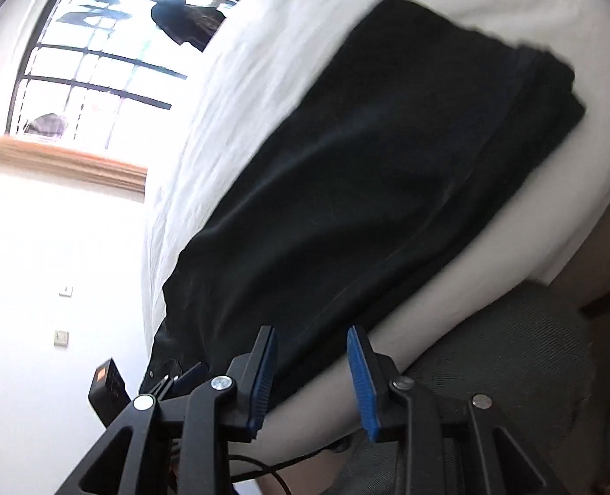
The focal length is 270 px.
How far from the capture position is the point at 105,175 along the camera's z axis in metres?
1.96

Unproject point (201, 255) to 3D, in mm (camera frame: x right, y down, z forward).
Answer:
(-127, 9, 317)

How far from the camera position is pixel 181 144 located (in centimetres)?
70.2

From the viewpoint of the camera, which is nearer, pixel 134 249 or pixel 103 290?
pixel 103 290

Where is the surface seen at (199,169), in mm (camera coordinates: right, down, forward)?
(-201, -151, 476)

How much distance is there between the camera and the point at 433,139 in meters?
0.15

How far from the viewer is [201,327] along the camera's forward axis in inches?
11.75

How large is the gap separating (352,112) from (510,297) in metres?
0.18

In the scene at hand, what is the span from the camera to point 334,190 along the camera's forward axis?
200 millimetres

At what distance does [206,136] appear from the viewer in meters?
0.50

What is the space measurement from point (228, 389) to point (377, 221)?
0.439 feet

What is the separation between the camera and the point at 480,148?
0.12m

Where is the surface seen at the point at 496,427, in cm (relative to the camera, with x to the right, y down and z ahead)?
(5.7, 5.3, 5.1)

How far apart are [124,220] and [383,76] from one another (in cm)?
233.3

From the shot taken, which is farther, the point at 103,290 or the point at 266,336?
the point at 103,290

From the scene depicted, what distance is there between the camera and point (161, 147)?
3.679 feet

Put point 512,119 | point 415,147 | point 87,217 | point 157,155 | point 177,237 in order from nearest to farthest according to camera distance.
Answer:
point 512,119, point 415,147, point 177,237, point 157,155, point 87,217

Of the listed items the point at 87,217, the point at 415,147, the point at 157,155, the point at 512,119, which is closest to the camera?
the point at 512,119

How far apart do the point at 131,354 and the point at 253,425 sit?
60.46 inches

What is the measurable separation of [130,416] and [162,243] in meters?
0.61

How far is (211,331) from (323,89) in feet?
0.90

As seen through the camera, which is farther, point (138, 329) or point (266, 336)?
point (138, 329)

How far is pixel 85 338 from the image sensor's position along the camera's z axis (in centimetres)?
102.8
